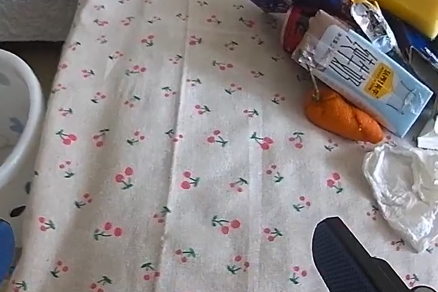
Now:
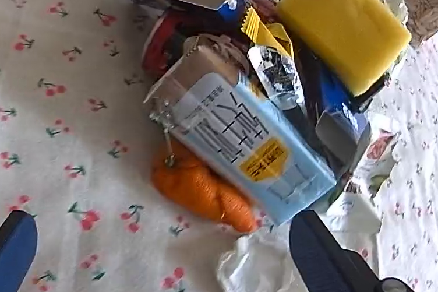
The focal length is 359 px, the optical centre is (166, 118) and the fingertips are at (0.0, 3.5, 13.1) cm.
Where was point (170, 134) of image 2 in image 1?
[313, 73]
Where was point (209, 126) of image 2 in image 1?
[338, 62]
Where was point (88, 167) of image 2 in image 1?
[259, 110]
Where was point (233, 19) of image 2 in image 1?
[336, 1]
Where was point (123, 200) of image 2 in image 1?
[288, 129]
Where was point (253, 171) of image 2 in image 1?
[373, 90]
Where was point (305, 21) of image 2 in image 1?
out of view
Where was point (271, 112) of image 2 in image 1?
[375, 47]
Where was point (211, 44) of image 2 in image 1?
[327, 12]
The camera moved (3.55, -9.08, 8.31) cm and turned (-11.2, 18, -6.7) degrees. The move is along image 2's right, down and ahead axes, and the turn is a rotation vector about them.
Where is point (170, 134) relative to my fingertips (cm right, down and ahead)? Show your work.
Match in image 1: (313, 73)
Lens distortion: significant, but it mostly cancels in the depth
Corrected for the turn = (313, 73) rotated by (11.2, -18, 6.7) degrees = (204, 16)
Shift in y = 16 - 134 = -118 px
Pixels from centre = 16 - 118 = -102 px
Depth = (focal length × move down - pixels from centre × move ahead) / shift = (359 × (-9.08) - (-102) × 8.31) / (-118) = (-3259.72 - (-847.62)) / (-118) = -2412.1 / (-118) = 20.4 cm
Right of the camera = (x - centre x) × depth / focal length = (170 - 166) × 20.4 / 359 = 0.2 cm
Down from the camera = (y - centre y) × depth / focal length = (134 - 118) × 20.4 / 359 = 0.9 cm
Offset = (right, down, depth) - fingertips = (0.2, 0.9, 20.4) - (0.0, 3.5, 13.1) = (0.2, -2.6, 7.3) cm
Between the fingers? no
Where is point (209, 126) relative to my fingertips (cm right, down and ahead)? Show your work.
Match in image 1: (338, 62)
Lens distortion: significant, but it mostly cancels in the depth
Corrected for the turn = (338, 62) rotated by (11.2, -18, 6.7) degrees = (227, 9)
Shift in y = 9 - 126 = -117 px
Pixels from centre = 9 - 118 = -109 px
Depth = (focal length × move down - pixels from centre × move ahead) / shift = (359 × (-9.08) - (-109) × 8.31) / (-117) = (-3259.72 - (-905.79)) / (-117) = -2353.93 / (-117) = 20.1 cm
Right of the camera = (x - centre x) × depth / focal length = (209 - 166) × 20.1 / 359 = 2.4 cm
Down from the camera = (y - centre y) × depth / focal length = (126 - 118) × 20.1 / 359 = 0.4 cm
Offset = (right, down, depth) - fingertips = (2.4, 0.4, 20.1) - (0.0, 3.5, 13.1) = (2.4, -3.1, 7.0) cm
Between the fingers? no
